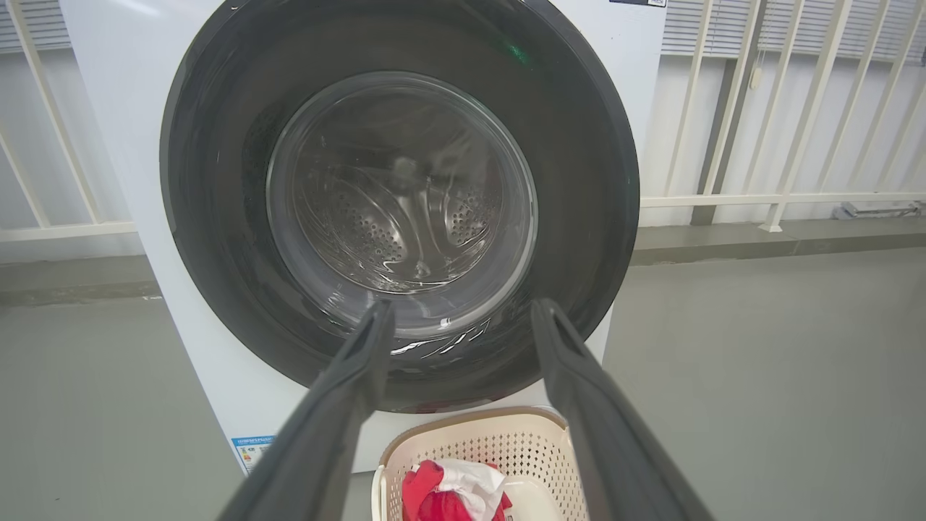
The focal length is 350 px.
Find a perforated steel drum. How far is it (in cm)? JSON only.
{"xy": [390, 216], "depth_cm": 46.5}
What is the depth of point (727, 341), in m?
0.937
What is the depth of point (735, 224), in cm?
150.3
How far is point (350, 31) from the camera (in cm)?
30.9
